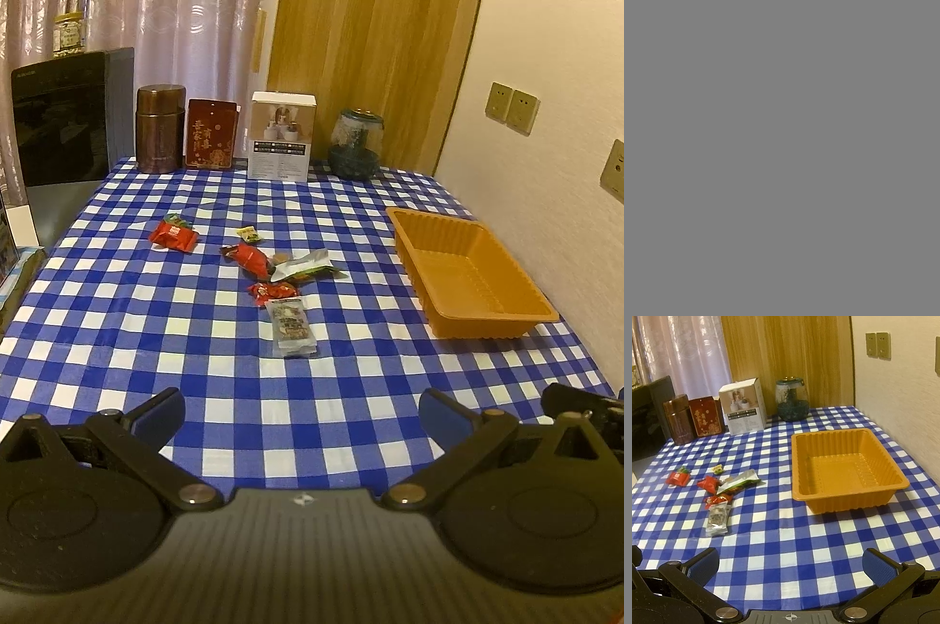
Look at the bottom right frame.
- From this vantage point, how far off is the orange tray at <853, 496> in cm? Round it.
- Maybe 37 centimeters.
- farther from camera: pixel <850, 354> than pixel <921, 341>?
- yes
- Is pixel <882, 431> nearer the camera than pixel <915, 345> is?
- no
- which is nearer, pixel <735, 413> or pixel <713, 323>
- I'd say pixel <735, 413>.
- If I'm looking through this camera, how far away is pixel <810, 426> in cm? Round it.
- It's about 79 centimeters away.
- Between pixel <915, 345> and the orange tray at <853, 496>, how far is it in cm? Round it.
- The distance is about 41 centimeters.
